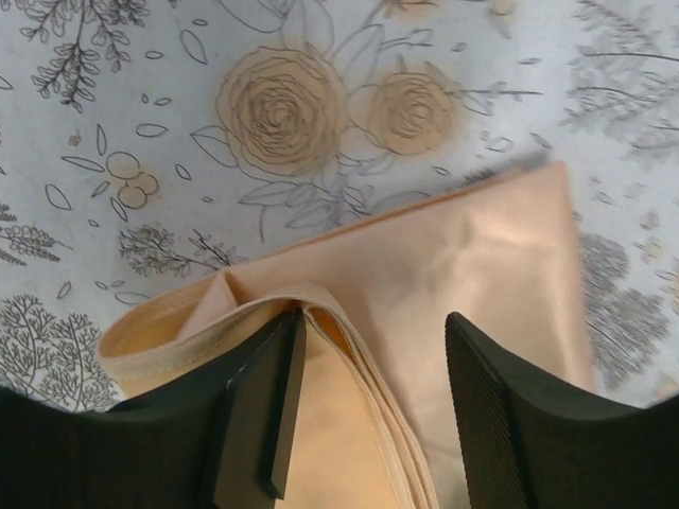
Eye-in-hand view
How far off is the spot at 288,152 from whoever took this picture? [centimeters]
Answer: Around 14.9 cm.
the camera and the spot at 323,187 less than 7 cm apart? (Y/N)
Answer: N.
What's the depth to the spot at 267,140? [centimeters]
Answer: Roughly 14.7 cm from the viewpoint.
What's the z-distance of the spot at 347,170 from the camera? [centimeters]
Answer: The depth is 15.2 cm.
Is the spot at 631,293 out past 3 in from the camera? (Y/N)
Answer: Y.
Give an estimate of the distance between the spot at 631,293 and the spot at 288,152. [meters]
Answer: Just about 0.151 m.
